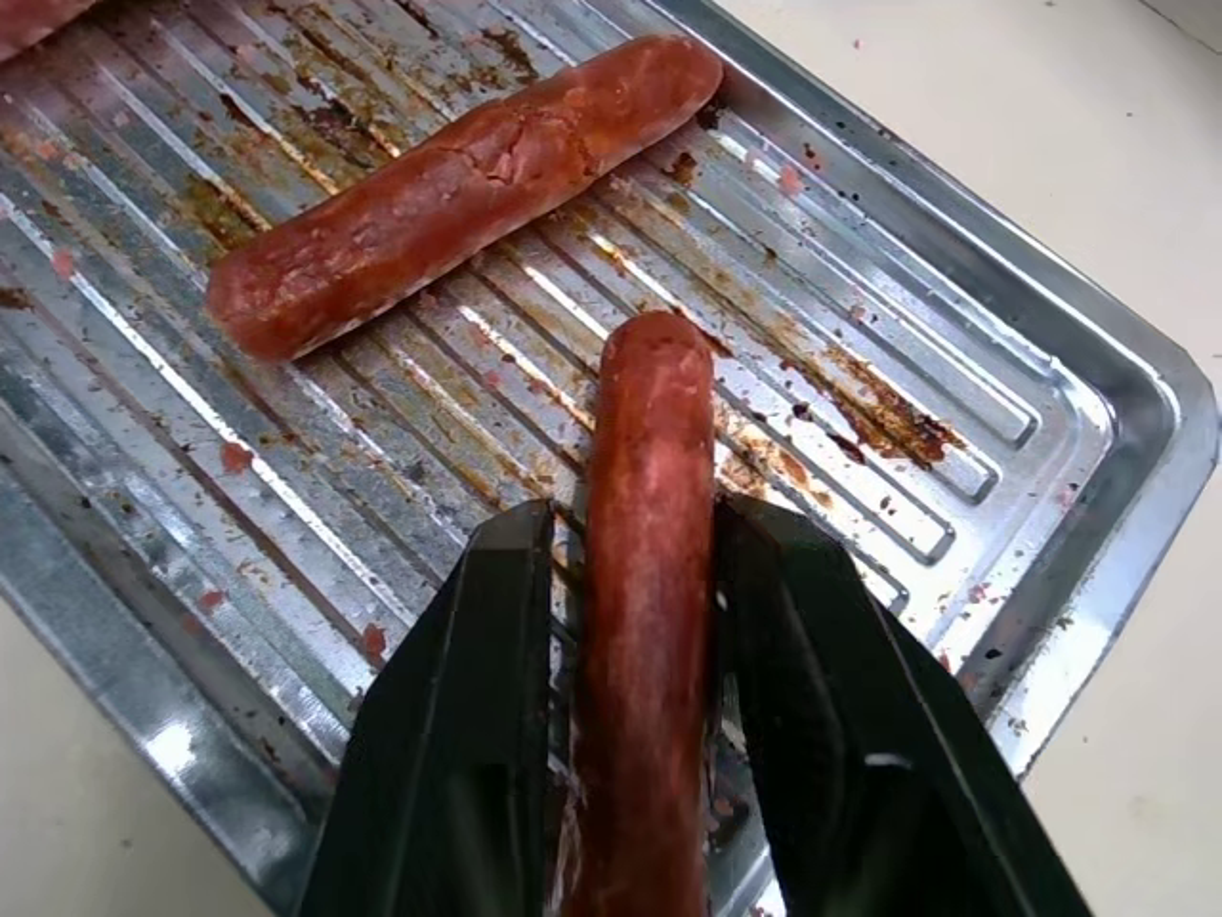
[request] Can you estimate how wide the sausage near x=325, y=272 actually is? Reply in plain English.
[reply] To fit around the sausage near x=325, y=272, the fingers should spread 1.8 cm.
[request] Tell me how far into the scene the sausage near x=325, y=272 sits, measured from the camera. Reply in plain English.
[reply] The distance from the camera to the sausage near x=325, y=272 is 10.4 cm.
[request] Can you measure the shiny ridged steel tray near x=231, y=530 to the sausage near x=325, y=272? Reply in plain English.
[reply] In the real scene, the shiny ridged steel tray near x=231, y=530 and the sausage near x=325, y=272 are separated by 3.8 cm, point to point.
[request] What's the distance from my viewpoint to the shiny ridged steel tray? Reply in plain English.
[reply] The shiny ridged steel tray has a depth from the camera of 10.3 cm.
